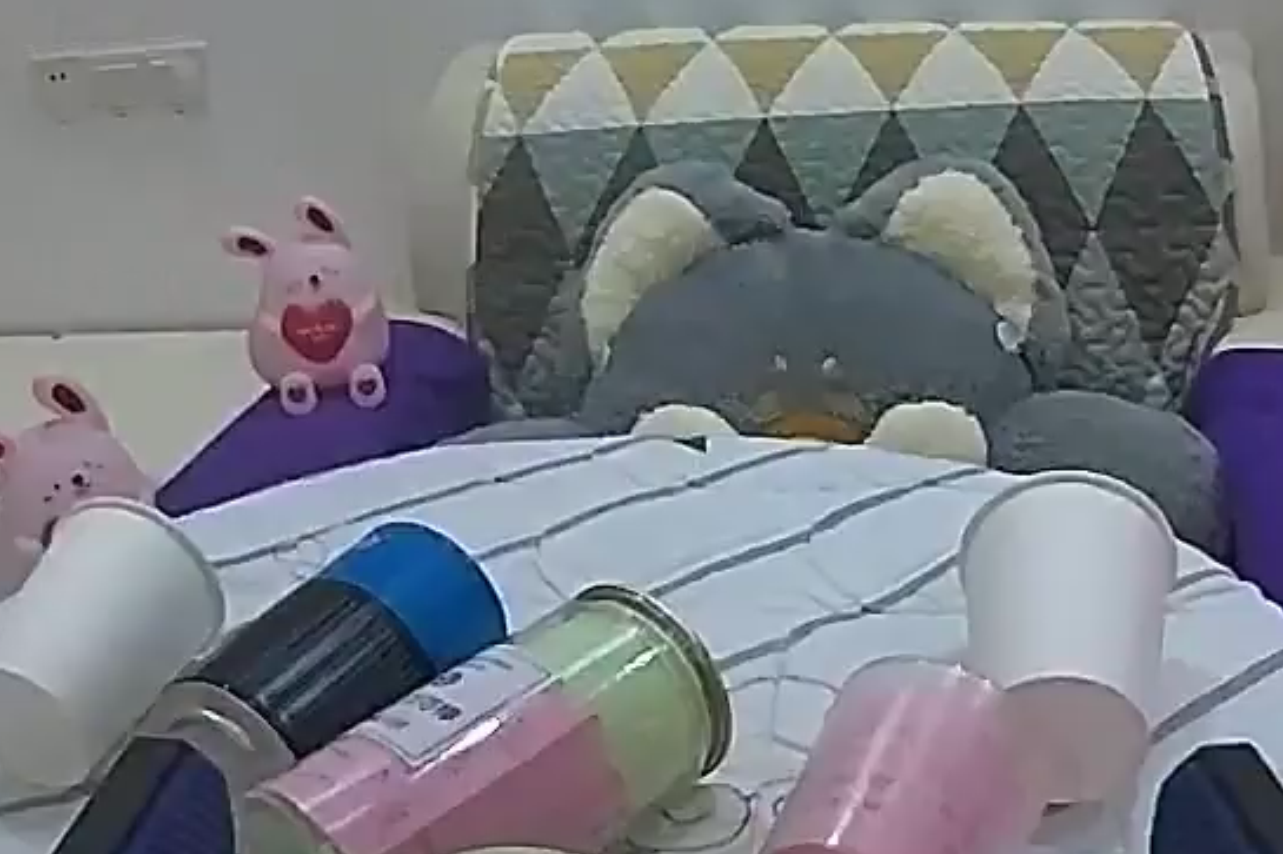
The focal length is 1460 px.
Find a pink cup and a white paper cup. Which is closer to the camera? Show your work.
Pink cup: at (914, 808), depth ≈ 33.3 cm
White paper cup: at (1069, 563), depth ≈ 42.1 cm
Depths: 33.3 < 42.1
Closer to the camera: pink cup
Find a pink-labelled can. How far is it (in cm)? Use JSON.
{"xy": [587, 723], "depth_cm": 38.0}
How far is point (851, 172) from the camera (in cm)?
118.1
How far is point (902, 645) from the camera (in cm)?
49.4
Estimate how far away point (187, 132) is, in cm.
151.6
